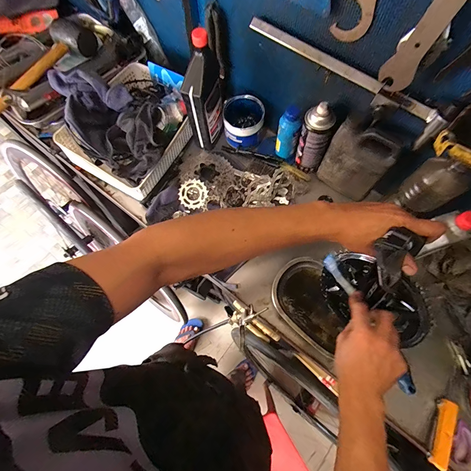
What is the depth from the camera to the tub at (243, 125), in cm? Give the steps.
Edge pixels: (245, 94), (245, 149)
True size across the line of sight ≈ 14.3 cm
Size in pixels = 149 − 94 = 55 px
Focal length ≈ 270 px
Depth = focal length × true size / size in pixels = 270 × 14.3 / 55 = 70.2 cm
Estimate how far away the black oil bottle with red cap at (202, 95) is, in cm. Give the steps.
Edge pixels: (194, 28), (209, 150)
True size across the line of sight ≈ 28.2 cm
Size in pixels = √((209 − 194)² + (150 − 28)²) = 123 px
Depth = focal length × true size / size in pixels = 270 × 28.2 / 123 = 61.9 cm
